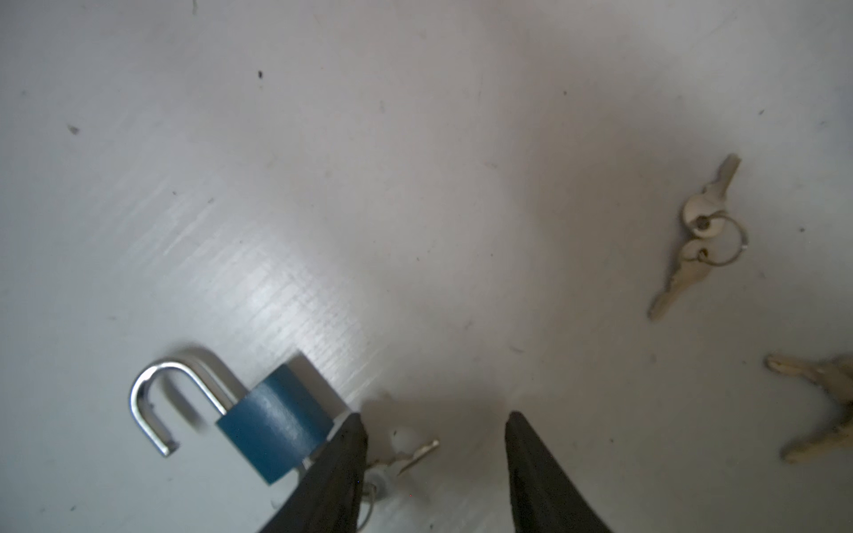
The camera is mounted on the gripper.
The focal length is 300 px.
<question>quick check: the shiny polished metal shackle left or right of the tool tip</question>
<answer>left</answer>
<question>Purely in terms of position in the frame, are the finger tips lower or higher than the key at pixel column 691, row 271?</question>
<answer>lower</answer>
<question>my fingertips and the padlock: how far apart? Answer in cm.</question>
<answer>4.6</answer>
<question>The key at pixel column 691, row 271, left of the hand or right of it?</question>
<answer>right</answer>
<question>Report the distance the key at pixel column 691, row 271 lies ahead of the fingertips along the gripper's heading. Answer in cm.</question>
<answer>2.8</answer>
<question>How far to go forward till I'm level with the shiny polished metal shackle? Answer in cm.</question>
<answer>0.8</answer>
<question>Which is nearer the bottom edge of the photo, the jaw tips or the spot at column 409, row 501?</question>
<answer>the spot at column 409, row 501</answer>
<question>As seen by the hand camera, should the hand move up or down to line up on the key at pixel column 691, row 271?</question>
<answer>up</answer>
